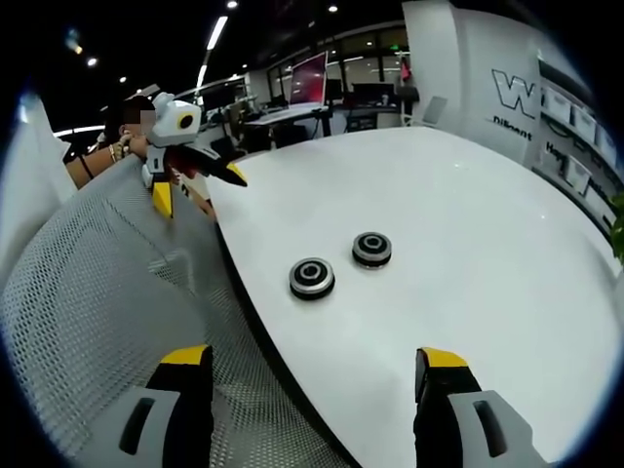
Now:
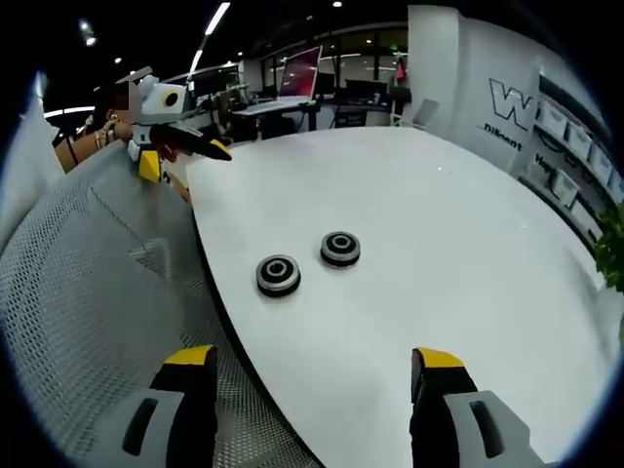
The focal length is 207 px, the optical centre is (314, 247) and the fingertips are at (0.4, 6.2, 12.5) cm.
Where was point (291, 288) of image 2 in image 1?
[326, 290]
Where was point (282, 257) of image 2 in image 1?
[315, 260]
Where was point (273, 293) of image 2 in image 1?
[308, 296]
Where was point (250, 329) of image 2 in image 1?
[285, 333]
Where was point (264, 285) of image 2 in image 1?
[298, 288]
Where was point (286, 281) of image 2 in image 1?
[320, 283]
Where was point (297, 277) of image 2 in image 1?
[332, 279]
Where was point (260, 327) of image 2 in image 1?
[296, 330]
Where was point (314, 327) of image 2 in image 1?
[351, 328]
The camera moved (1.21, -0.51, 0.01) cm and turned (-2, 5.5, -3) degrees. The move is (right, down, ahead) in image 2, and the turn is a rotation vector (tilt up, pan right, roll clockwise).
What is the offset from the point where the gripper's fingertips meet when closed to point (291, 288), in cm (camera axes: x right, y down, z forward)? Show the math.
In image 1: (326, 290)
Lens distortion: small
Corrected for the turn = (326, 290) rotated by (2, -5.5, 3) degrees = (304, 283)
Disparity in x = 304 - 291 = 13 px
Pixels from centre = 304 - 314 = -10 px
Depth = (focal length * move right - pixels from centre * move ahead) / disparity = (207 * 1.21 - (-10) * 0.01) / 13 = (250.47 - (-0.1)) / 13 = 250.57 / 13 = 19.3 cm
Right of the camera = (x - centre x) * depth / focal length = (291 - 314) * 19.3 / 207 = -2.1 cm
Down from the camera = (y - centre y) * depth / focal length = (288 - 247) * 19.3 / 207 = 3.8 cm
Offset = (right, down, depth) - fingertips = (-2.1, 3.8, 19.3) - (0.4, 6.2, 12.5) = (-2.5, -2.4, 6.8) cm
Between the fingers? no
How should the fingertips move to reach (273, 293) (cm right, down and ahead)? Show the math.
In image 1: (308, 296)
Lens distortion: small
Corrected for the turn = (308, 296) rotated by (2, -5.5, 3) degrees = (286, 288)
Disparity in x = 286 - 273 = 13 px
Pixels from centre = 286 - 314 = -28 px
Depth = (focal length * move right - pixels from centre * move ahead) / disparity = (207 * 1.21 - (-28) * 0.01) / 13 = (250.47 - (-0.28)) / 13 = 250.75 / 13 = 19.3 cm
Right of the camera ≈ -3.9 cm
Down from the camera ≈ 4.4 cm
Offset = (right, down, depth) - fingertips = (-3.9, 4.4, 19.3) - (0.4, 6.2, 12.5) = (-4.3, -1.8, 6.8) cm
Between the fingers? no
